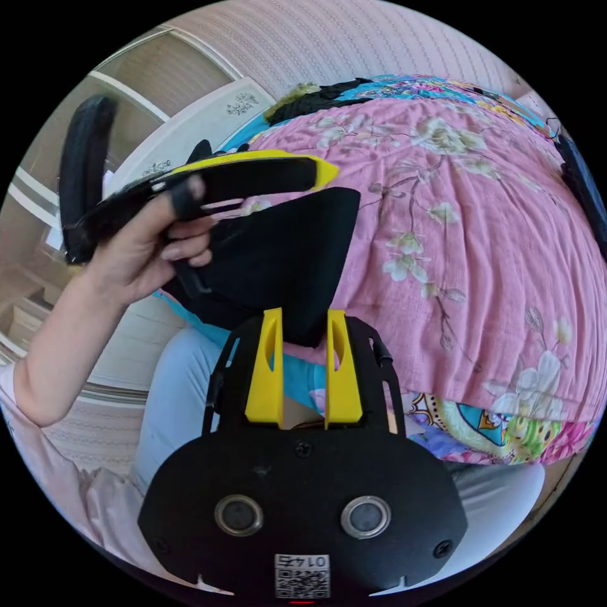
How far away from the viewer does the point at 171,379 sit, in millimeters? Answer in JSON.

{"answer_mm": 231}

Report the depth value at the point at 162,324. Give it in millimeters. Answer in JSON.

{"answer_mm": 987}

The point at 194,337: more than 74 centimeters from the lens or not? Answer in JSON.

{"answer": false}

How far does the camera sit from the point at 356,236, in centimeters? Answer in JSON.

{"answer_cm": 17.4}

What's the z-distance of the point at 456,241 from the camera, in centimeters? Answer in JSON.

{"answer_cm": 12.4}

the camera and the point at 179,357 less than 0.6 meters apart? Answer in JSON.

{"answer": true}

